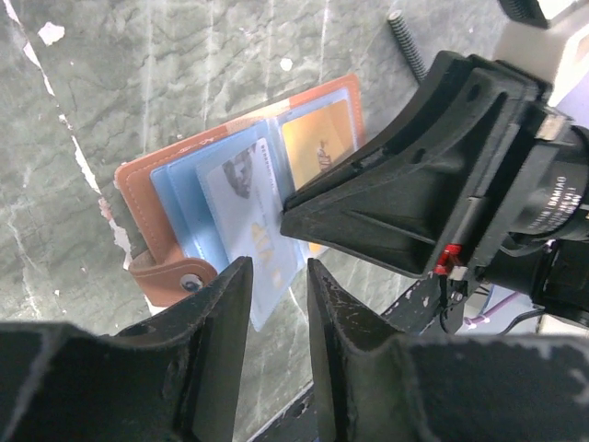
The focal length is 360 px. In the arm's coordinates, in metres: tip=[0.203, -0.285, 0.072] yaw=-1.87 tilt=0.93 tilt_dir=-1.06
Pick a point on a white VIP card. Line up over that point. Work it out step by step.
White VIP card: at (240, 186)
Where the gripper would land: (231, 242)
Gap right in the picture ~ 0.006 m
Gap up in the picture ~ 0.028 m
Picture right, in the arm's axes = (cos(yaw), sin(yaw)) = (cos(-1.87), sin(-1.87)) = (-0.295, -0.956)
Picture up, in the arm's axes = (-sin(yaw), cos(yaw)) = (0.956, -0.295)
Move = gap right * picture right + gap up * picture up = 0.006 * (-0.295, -0.956) + 0.028 * (0.956, -0.295) = (0.025, -0.014) m
New position = tip + move = (0.203, -0.285) + (0.025, -0.014) = (0.228, -0.299) m
Distance to move = sqrt(0.025**2 + (-0.014)**2) = 0.029 m
Lined up to begin with (within 0.02 m)? 0.029 >= 0.02, so no
